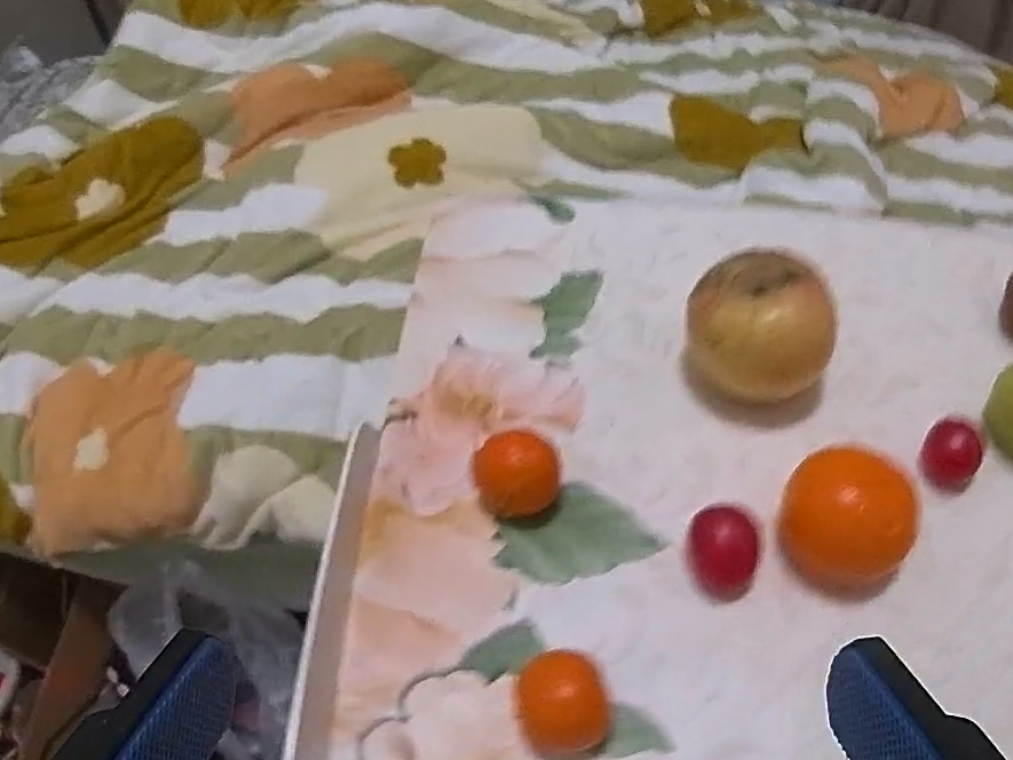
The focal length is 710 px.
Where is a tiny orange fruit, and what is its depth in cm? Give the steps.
Position in the image: (561, 698)
Opposite edges: (518, 714), (606, 692)
Span in pixels = √((606 - 518)² + (714 - 692)²) = 91 px
Actual span ≈ 3.0 cm
Distance from the camera = focal length × actual span / span in pixels = 710 × 3.0 / 91 = 23.4 cm
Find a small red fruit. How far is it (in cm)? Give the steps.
Position in the image: (720, 538)
Opposite edges: (723, 505), (723, 596)
Span in pixels = 596 - 505 = 91 px
Actual span ≈ 3.6 cm
Distance from the camera = focal length × actual span / span in pixels = 710 × 3.6 / 91 = 28.1 cm
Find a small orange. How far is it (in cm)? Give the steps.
Position in the image: (516, 466)
Opposite edges: (516, 429), (516, 519)
Span in pixels = 519 - 429 = 90 px
Actual span ≈ 3.6 cm
Distance from the camera = focal length × actual span / span in pixels = 710 × 3.6 / 90 = 28.4 cm
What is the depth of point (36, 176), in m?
0.701
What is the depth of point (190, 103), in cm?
77.9
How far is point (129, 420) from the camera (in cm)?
58.5
